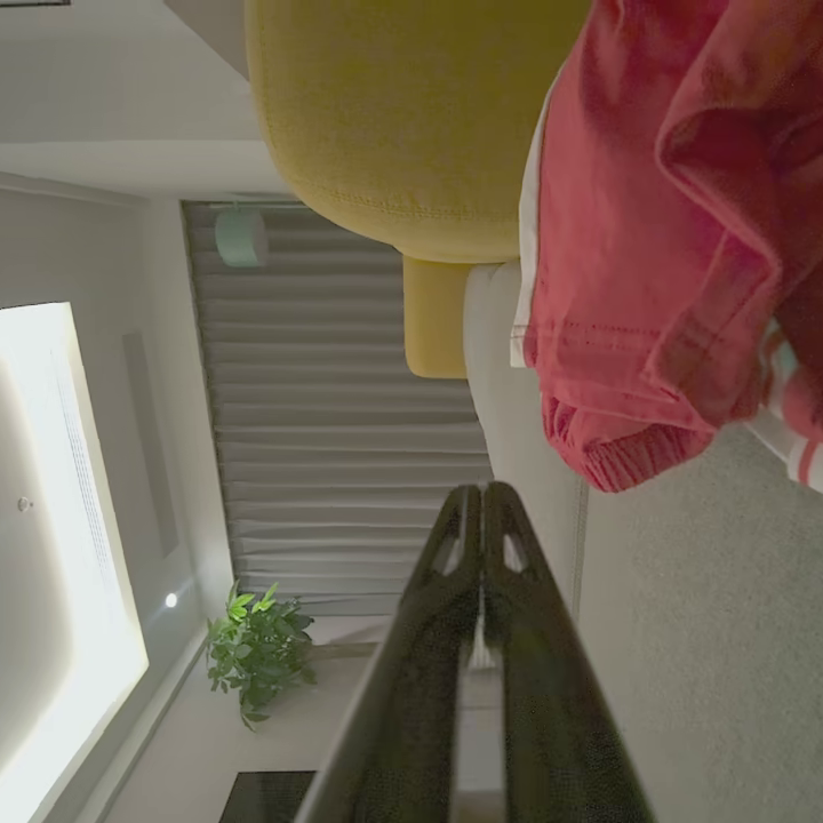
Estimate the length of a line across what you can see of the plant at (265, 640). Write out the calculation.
Physical size ≈ 70.0 cm
Edge pixels: (213, 681), (301, 614)
Apparent size = √((301 - 213)² + (681 - 614)²) = 111 px
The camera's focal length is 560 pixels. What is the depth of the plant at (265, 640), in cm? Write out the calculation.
Distance = focal length · physical size / apparent size = 560 · 70.0 / 111 = 353.2 cm
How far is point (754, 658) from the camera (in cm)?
20.4
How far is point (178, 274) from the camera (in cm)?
360.1
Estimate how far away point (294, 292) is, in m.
3.713
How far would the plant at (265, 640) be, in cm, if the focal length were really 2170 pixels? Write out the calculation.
Distance = focal length · physical size / apparent size = 2170 · 70.0 / 111 = 1368.5 cm
